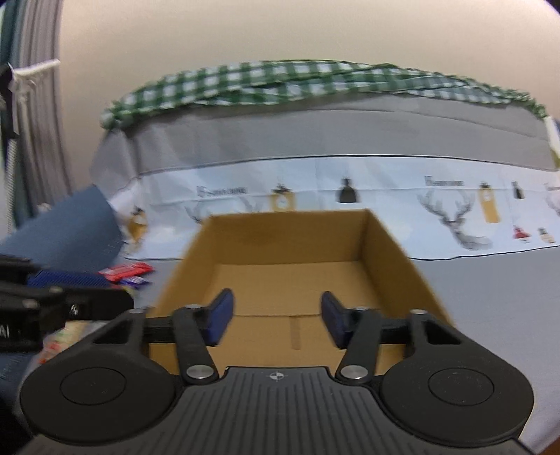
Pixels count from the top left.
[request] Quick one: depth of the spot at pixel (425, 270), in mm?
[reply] Roughly 464 millimetres from the viewpoint.
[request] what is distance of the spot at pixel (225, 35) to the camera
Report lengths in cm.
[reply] Looks like 64.4 centimetres.
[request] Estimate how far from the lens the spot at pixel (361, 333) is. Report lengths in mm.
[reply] 76 millimetres.
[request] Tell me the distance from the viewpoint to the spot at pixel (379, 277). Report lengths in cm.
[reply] About 37.4 centimetres.
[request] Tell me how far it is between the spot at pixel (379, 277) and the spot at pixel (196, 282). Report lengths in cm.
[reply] It comes to 27.1 centimetres.
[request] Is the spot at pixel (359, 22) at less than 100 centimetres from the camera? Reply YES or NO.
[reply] YES
